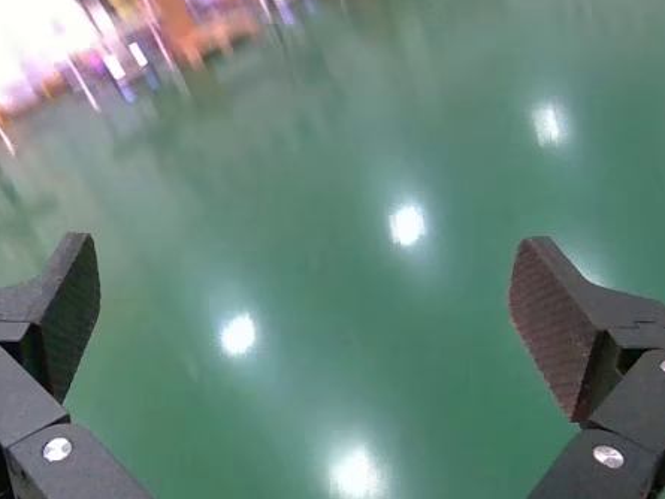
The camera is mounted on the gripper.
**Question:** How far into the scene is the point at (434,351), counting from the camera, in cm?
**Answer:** 217.7 cm

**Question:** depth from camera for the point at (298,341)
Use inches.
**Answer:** 93.2 in

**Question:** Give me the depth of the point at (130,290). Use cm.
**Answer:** 287.3 cm

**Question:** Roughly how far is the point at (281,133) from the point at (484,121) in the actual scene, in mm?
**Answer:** 1159 mm

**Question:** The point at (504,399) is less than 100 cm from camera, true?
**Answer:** No

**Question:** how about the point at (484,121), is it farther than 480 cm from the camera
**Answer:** No

